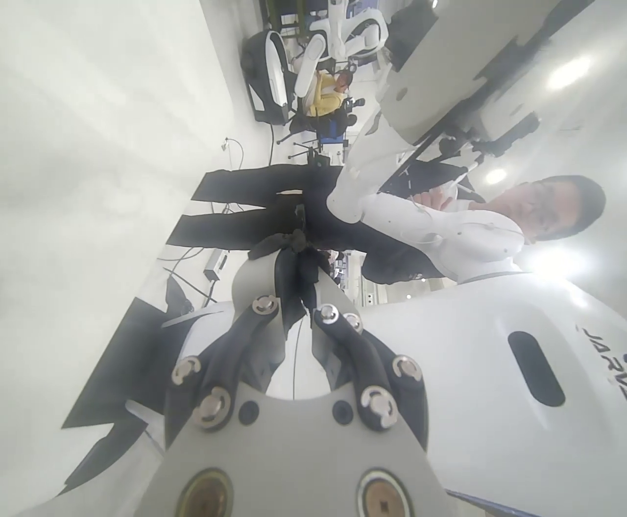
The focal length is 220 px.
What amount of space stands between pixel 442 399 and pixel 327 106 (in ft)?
11.019

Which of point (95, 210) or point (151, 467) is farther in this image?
point (151, 467)

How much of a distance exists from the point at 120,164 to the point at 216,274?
1384mm

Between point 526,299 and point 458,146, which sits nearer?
point 458,146

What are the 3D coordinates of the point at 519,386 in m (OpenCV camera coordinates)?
(0.223, 0.132, 0.223)

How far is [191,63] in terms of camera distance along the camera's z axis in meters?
0.400

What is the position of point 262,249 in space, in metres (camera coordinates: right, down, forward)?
(-0.025, -0.004, 0.140)

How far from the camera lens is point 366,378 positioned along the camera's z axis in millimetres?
67

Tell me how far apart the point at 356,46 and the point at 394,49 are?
7.575 feet

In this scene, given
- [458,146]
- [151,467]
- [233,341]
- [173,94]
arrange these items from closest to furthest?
[233,341] < [458,146] < [173,94] < [151,467]

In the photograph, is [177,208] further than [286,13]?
No

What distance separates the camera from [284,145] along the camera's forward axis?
344.0 cm

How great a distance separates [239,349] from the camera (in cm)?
7.7

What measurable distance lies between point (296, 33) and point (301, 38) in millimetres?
287

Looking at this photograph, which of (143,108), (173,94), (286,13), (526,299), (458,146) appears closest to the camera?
(458,146)

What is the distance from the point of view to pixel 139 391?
52.2 cm

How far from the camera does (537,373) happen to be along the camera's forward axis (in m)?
0.222

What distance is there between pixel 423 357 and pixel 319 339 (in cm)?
24.9

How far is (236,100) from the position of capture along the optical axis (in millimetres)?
1964

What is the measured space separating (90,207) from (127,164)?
0.257ft

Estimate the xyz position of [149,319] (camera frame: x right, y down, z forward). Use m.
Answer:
(-0.457, 0.190, 0.657)

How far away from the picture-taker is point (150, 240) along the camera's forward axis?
0.324m

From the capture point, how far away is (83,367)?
24.0cm
